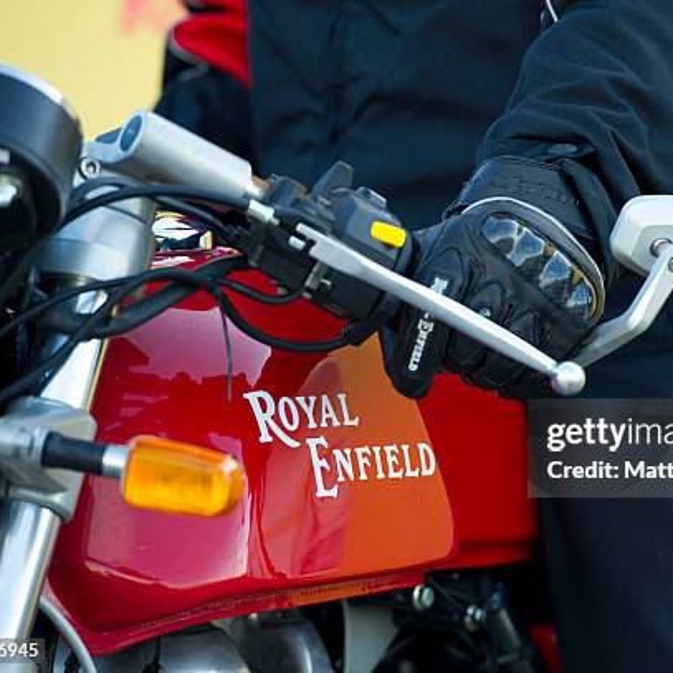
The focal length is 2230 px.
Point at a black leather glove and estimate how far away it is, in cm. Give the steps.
Position in the image: (501, 280)
Edges: (422, 396), (564, 177)
Size in the image = √((564 − 422)² + (396 − 177)²) = 261 px
Real size ≈ 16.0 cm
Distance = focal length × real size ÷ size in the image = 2230 × 16.0 ÷ 261 = 136.7 cm
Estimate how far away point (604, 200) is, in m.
1.462
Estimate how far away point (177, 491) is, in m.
1.150
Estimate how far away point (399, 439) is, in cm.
152.8
